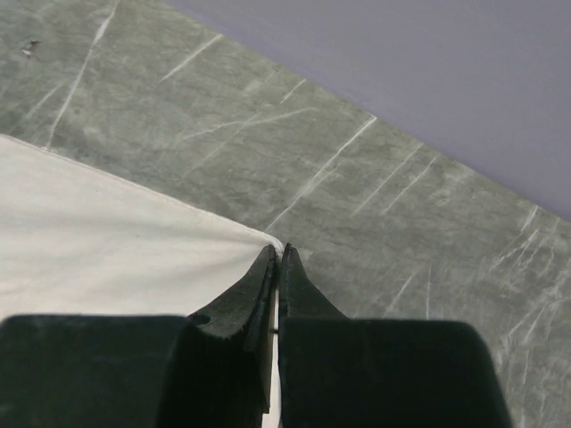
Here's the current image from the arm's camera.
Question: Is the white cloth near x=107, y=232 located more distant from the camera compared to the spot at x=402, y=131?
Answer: No

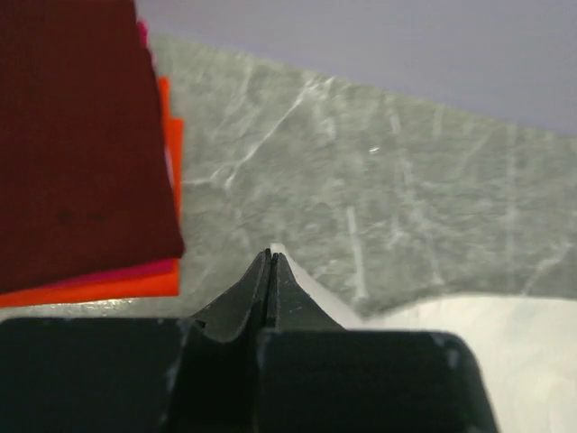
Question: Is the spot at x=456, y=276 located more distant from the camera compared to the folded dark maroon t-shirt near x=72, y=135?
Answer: Yes

